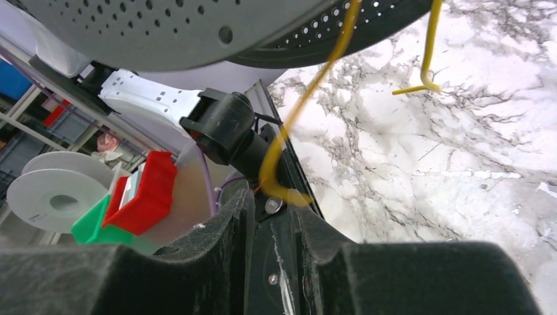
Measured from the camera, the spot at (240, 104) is 37.2 cm away.
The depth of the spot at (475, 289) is 3.0 cm.
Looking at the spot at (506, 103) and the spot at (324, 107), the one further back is the spot at (324, 107).
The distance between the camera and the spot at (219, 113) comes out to 36.1 cm.
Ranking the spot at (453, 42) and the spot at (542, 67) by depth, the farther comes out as the spot at (453, 42).
